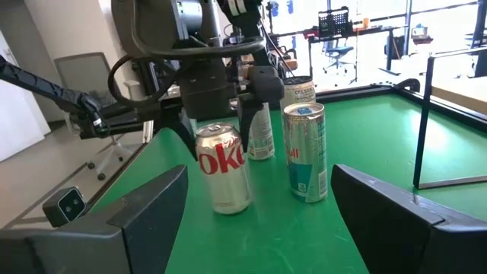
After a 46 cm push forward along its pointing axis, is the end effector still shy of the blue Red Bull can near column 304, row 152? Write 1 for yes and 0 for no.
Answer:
0
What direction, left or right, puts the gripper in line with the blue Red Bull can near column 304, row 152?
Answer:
right
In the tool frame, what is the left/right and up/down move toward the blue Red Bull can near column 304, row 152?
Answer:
right by 7.3 cm, down by 8.1 cm
